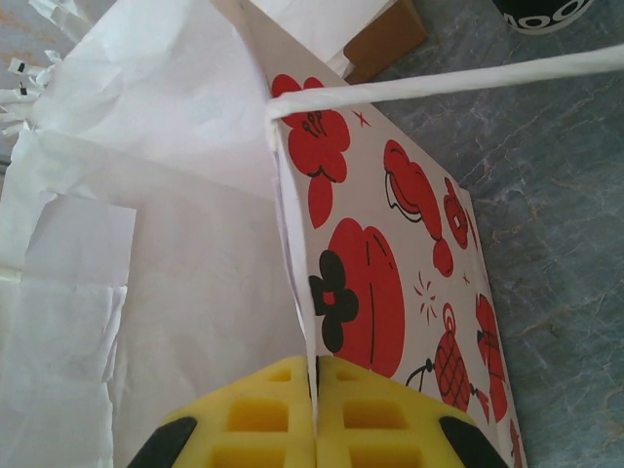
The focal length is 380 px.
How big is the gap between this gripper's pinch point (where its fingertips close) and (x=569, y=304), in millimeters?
232

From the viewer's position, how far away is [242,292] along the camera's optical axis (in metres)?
0.222

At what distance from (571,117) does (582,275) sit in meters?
0.110

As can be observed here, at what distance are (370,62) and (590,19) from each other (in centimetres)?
16.5

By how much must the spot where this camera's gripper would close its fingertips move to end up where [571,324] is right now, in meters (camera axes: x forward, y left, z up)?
(0.156, -0.169, -0.027)

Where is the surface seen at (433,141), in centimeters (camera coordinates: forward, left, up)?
(32.4, -10.0, 7.6)

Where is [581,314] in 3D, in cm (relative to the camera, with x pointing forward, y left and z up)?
(24.7, -17.4, -5.5)

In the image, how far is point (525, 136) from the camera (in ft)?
0.920

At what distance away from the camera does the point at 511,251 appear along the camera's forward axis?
0.277 meters

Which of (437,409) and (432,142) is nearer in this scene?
(437,409)

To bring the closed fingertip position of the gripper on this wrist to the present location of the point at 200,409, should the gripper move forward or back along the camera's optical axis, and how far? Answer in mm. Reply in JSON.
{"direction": "back", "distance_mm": 27}

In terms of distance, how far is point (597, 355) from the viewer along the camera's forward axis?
0.787ft

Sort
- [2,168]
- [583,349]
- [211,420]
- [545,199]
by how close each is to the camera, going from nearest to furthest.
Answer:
[211,420] < [583,349] < [545,199] < [2,168]

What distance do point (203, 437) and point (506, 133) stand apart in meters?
0.302

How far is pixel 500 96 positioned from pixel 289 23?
0.223m

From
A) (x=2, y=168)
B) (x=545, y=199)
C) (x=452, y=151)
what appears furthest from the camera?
(x=2, y=168)

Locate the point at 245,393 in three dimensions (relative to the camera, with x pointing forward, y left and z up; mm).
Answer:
(71, 13, -31)

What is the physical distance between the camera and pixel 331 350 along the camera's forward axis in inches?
3.63

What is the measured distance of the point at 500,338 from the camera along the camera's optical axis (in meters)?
0.274

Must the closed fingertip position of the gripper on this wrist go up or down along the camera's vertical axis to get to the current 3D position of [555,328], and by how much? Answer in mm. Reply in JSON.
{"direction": "down", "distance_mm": 31}

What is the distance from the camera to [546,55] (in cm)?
27.9

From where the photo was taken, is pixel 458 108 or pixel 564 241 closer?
pixel 564 241

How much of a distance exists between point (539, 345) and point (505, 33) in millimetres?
238

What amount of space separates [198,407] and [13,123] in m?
0.431

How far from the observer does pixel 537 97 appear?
0.278m

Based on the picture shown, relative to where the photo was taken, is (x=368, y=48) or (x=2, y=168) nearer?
(x=368, y=48)

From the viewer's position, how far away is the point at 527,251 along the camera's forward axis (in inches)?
10.66
